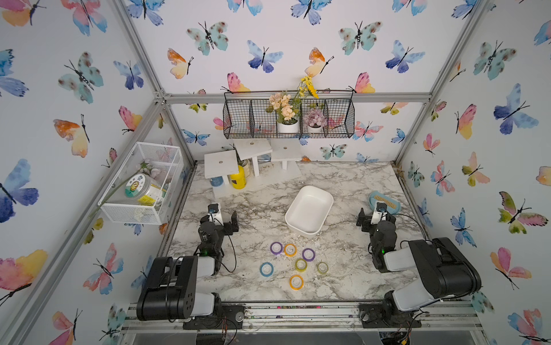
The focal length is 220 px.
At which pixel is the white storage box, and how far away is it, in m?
(308, 212), 1.022 m
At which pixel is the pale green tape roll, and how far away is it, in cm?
(322, 267), 86.4 cm
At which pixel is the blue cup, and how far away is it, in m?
(217, 181), 1.077 m
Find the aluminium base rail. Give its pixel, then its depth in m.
(416, 316), 0.693 m
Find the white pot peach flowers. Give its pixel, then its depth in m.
(286, 107), 0.820 m
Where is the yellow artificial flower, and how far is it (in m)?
(308, 86), 0.829 m
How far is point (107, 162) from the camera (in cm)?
71.0
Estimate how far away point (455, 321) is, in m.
0.75
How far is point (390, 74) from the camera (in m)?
0.90
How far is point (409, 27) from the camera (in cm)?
77.3
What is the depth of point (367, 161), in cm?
125.6
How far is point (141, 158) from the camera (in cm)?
79.6
